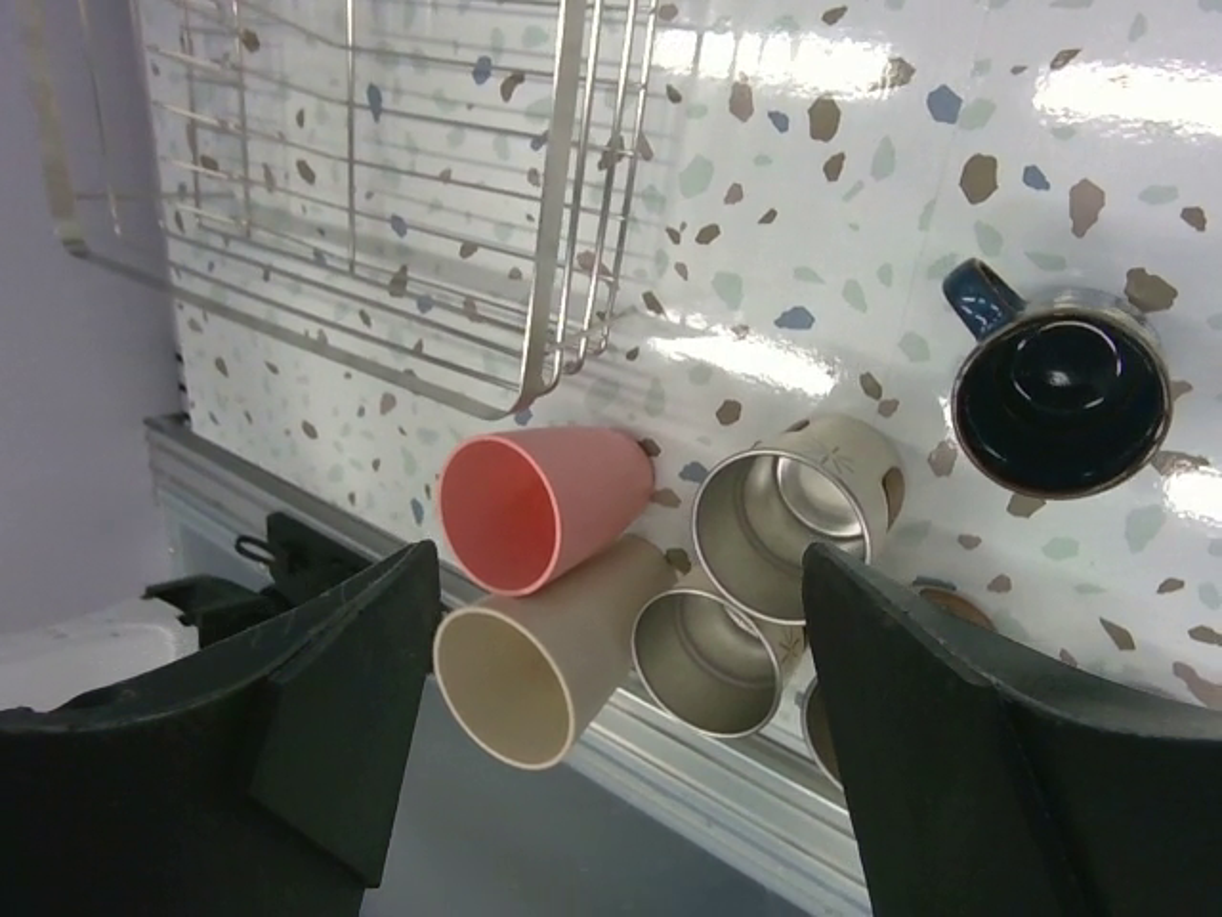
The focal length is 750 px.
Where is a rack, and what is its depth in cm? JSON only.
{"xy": [392, 195], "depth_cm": 47.4}
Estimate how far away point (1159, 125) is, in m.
0.27
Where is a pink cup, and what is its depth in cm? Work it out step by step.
Location: (531, 501)
Edge pixels: (443, 523), (647, 496)
Apparent size = √((647 - 443)² + (523 - 496)²) = 206 px
Physical size ≈ 11.2 cm
Depth = focal length × physical size / apparent size = 750 × 11.2 / 206 = 40.8 cm
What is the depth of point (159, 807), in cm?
6.1
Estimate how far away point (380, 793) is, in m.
0.11
